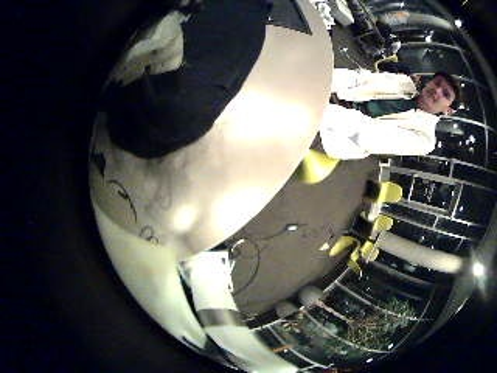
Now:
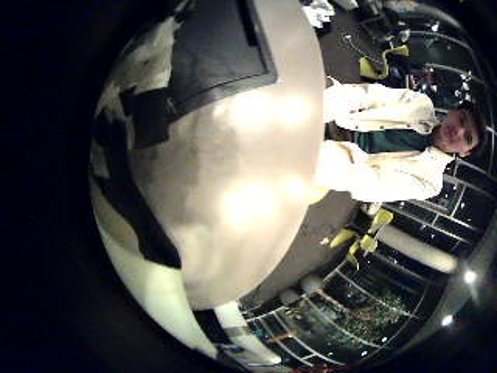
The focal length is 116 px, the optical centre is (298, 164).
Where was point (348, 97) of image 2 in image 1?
[346, 76]
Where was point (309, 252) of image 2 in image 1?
[309, 259]
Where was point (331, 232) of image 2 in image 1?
[331, 237]
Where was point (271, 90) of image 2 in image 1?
[306, 38]
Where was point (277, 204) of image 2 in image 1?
[309, 84]
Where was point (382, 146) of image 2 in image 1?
[376, 113]
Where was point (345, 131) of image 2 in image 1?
[345, 102]
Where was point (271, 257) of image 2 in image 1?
[296, 141]
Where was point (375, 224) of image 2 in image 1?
[375, 231]
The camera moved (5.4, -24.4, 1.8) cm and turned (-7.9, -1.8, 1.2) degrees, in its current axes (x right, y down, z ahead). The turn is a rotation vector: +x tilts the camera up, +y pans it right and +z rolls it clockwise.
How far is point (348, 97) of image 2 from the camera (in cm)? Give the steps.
Same point in image 1: (346, 76)
Lens distortion: too large to triangulate
Depth ~ 36.5 cm
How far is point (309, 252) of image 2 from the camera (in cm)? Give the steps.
Same point in image 1: (309, 259)
Lens distortion: too large to triangulate
Depth ~ 172.9 cm
